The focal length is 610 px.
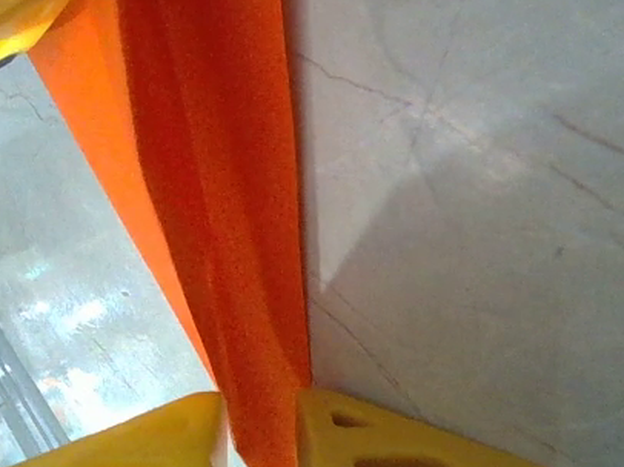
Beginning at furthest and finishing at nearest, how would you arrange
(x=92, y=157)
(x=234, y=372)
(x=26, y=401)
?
(x=26, y=401)
(x=92, y=157)
(x=234, y=372)

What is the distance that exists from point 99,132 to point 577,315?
0.284ft

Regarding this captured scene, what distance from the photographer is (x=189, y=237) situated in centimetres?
9.1

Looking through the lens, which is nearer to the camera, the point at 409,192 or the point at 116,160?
the point at 409,192

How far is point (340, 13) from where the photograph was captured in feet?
0.214

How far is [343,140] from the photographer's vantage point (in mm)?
72

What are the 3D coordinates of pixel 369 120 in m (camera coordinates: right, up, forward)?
(0.006, 0.013, 0.068)

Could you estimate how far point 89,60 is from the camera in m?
0.098

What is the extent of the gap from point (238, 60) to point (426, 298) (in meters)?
0.037

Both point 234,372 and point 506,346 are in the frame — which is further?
point 234,372

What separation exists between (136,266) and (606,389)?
96mm

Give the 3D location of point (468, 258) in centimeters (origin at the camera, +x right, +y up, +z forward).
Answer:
(1.6, -0.3, 6.6)

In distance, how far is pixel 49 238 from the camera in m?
0.168

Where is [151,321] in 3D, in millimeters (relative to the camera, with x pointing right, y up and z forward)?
(-36, -20, 134)

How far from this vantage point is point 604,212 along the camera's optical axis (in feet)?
0.176

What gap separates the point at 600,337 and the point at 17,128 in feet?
0.486

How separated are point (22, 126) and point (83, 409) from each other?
0.342 ft

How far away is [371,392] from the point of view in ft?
0.282

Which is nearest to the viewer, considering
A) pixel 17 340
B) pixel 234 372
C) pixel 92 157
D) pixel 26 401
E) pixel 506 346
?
pixel 506 346

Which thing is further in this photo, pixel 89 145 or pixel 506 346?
pixel 89 145

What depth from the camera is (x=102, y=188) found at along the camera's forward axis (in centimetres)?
12.0

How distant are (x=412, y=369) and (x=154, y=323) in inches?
2.86

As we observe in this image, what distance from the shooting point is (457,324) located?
0.070m
